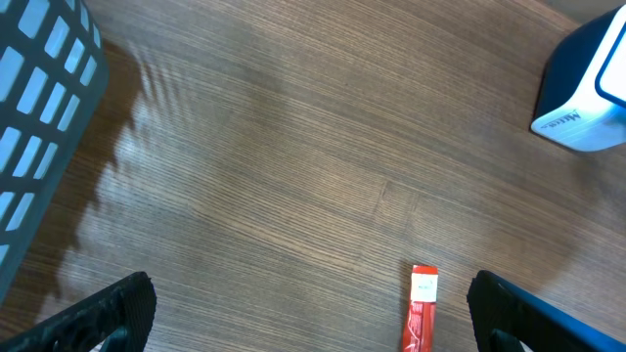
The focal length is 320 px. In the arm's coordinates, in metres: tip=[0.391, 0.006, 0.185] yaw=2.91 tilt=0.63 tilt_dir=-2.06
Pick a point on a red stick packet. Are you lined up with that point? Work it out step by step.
Red stick packet: at (424, 275)
Where the gripper would land if lowered vertically: (271, 245)
Offset right in the picture ≈ 0.150 m
Offset up in the picture ≈ -0.028 m
Picture right, in the arm's axes = (cos(yaw), sin(yaw)) = (cos(2.91), sin(2.91)) = (-0.973, 0.230)
Picture up, in the arm's axes = (-sin(yaw), cos(yaw)) = (-0.230, -0.973)
Move = offset right × picture right + offset up × picture up = 0.150 × (-0.973, 0.230) + (-0.028) × (-0.230, -0.973) = (-0.140, 0.062) m
Target = tip + move = (0.391, 0.006) + (-0.140, 0.062) = (0.251, 0.068) m
Distance to move = √((-0.140)² + 0.062²) = 0.153 m
Lined up (within 0.02 m)? 0.153 ≥ 0.02, so no
